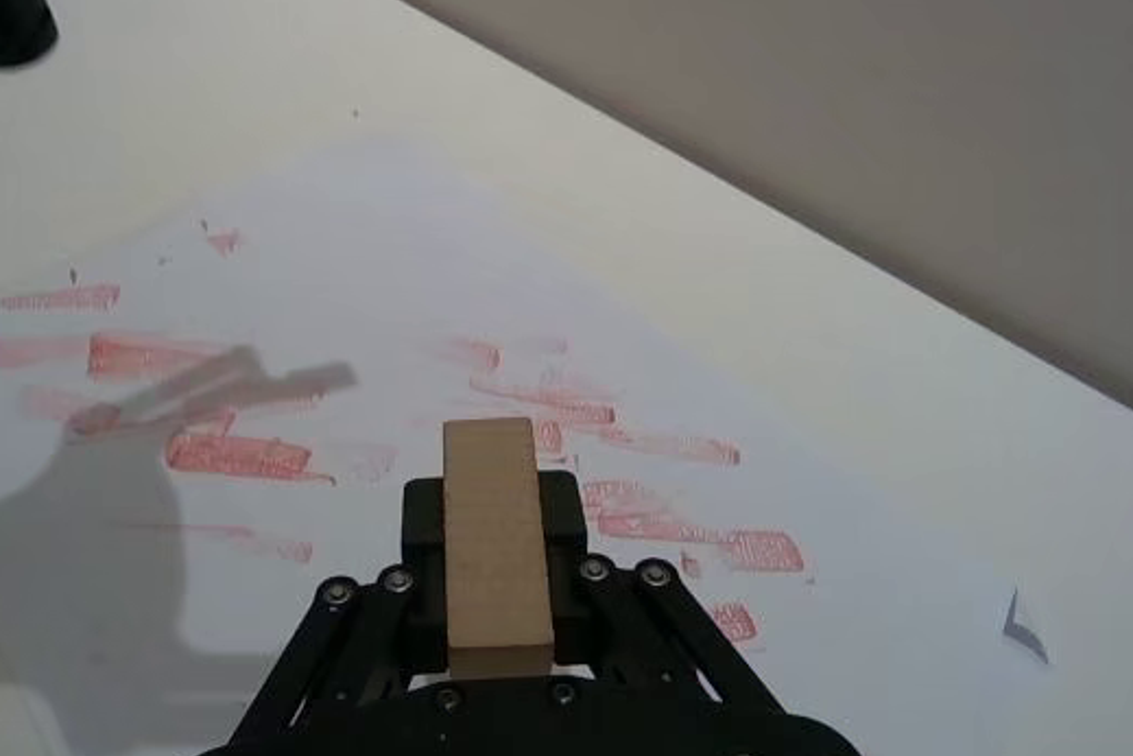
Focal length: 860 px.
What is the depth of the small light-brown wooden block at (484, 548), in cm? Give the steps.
Real size ≈ 1.7 cm
Endpoints: (446, 550), (544, 546)
Size in pixels = √((544 − 446)² + (550 − 546)²) = 98 px
Depth = focal length × real size / size in pixels = 860 × 1.7 / 98 = 14.9 cm
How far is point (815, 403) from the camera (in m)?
0.282
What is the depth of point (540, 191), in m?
0.349
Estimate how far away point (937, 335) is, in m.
0.309
